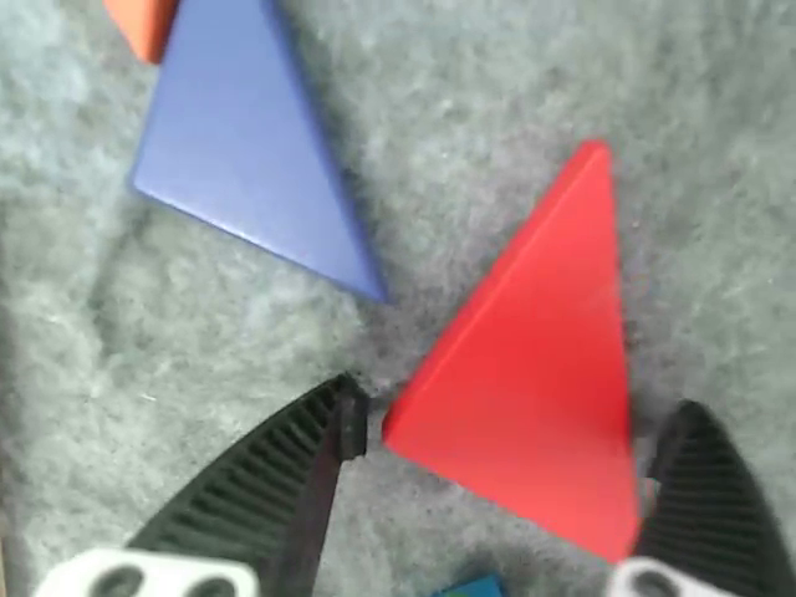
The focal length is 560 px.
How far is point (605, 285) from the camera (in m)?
0.10
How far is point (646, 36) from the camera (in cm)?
9.3
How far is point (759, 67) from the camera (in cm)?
9.5
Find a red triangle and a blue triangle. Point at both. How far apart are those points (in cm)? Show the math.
Red triangle: at (547, 361), depth ≈ 10.5 cm
Blue triangle: at (249, 149), depth ≈ 9.1 cm
Difference across the image ≈ 6.3 cm
Depth difference = 10.5 - 9.1 = 1.4 cm
Total distance = √(difference across the image² + depth difference²) = √(6.3² + 1.4²) = 6.5 cm
